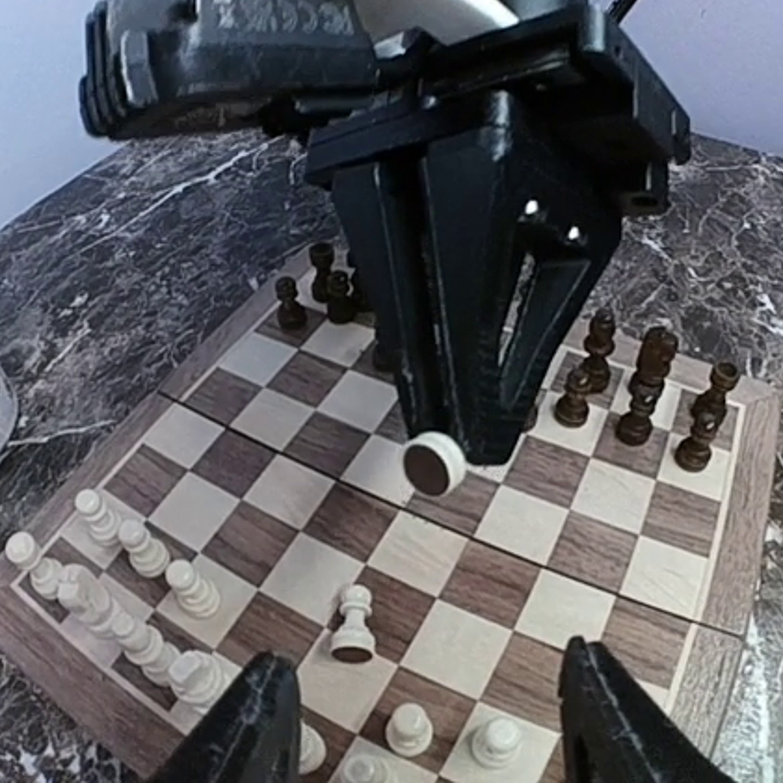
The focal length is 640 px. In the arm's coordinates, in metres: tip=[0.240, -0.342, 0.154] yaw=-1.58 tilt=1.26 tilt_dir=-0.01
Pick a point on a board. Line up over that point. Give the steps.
Board: pixel (259, 465)
Where the gripper would land: below the picture
Gap right in the picture ≈ -0.074 m
Gap up in the picture ≈ 0.131 m
Picture right, in the arm's axes = (cos(yaw), sin(yaw)) = (cos(-1.58), sin(-1.58)) = (-0.009, -1.000)
Picture up, in the arm's axes = (-sin(yaw), cos(yaw)) = (1.000, -0.009)
Move = gap right × picture right + gap up × picture up = -0.074 × (-0.009, -1.000) + 0.131 × (1.000, -0.009) = (0.132, 0.073) m
Goal = tip + move = (0.240, -0.342) + (0.132, 0.073) = (0.372, -0.269) m
Distance to move = √(0.132² + 0.073²) = 0.151 m
Lined up to begin with (within 0.02 m)? 0.151 ≥ 0.02, so no
